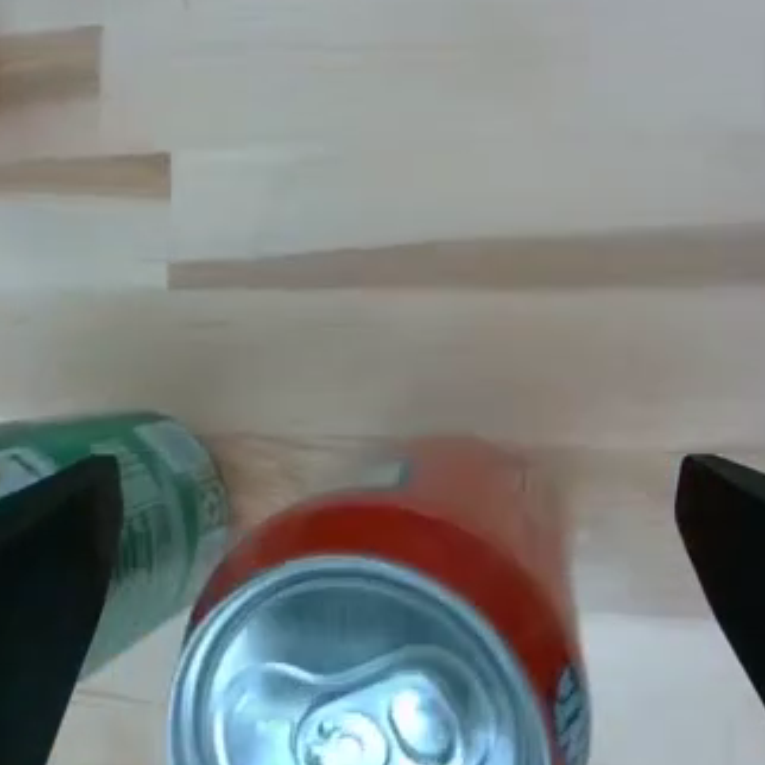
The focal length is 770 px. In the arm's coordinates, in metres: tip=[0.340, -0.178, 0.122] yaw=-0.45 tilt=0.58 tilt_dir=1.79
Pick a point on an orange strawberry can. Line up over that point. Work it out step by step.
Orange strawberry can: pixel (381, 633)
Going straight down, the gripper lands at: (439, 483)
Gap right in the picture: about -0.001 m
Gap up in the picture: about -0.018 m
Picture right, in the arm's axes = (cos(yaw), sin(yaw)) = (cos(-0.45), sin(-0.45)) = (0.900, -0.435)
Picture up, in the arm's axes = (-sin(yaw), cos(yaw)) = (0.435, 0.900)
Move = gap right * picture right + gap up * picture up = -0.001 * (0.900, -0.435) + (-0.018) * (0.435, 0.900) = (-0.009, -0.016) m
Target = tip + move = (0.340, -0.178) + (-0.009, -0.016) = (0.331, -0.194) m
Length of the move = sqrt((-0.009)^2 + (-0.016)^2) = 0.018 m
Lined up before the move (within 0.02 m)? 0.018 < 0.02, so yes
